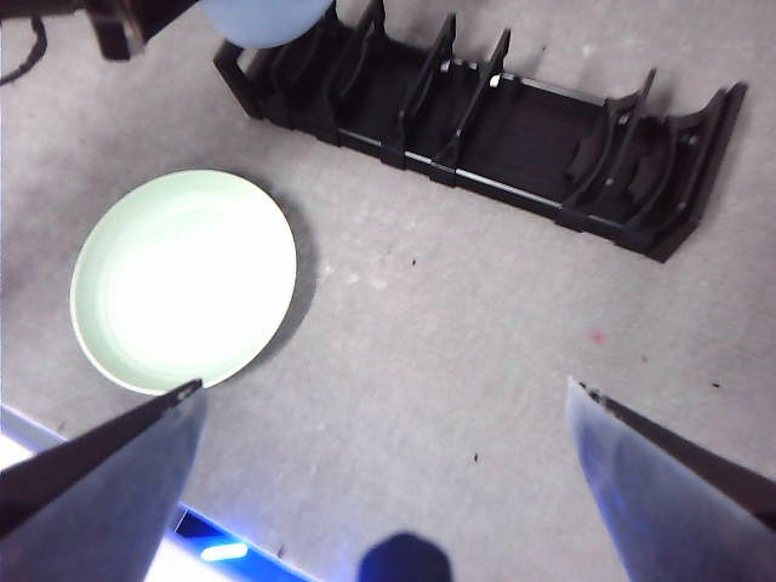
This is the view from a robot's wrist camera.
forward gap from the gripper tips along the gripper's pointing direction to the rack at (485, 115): 402 millimetres
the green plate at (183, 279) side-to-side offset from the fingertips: left 191 millimetres
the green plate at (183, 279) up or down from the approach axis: down
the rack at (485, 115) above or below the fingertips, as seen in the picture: above
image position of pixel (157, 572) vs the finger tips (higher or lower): lower
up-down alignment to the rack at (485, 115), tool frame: up 40 millimetres
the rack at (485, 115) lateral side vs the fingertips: right
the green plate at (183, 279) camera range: 491 millimetres
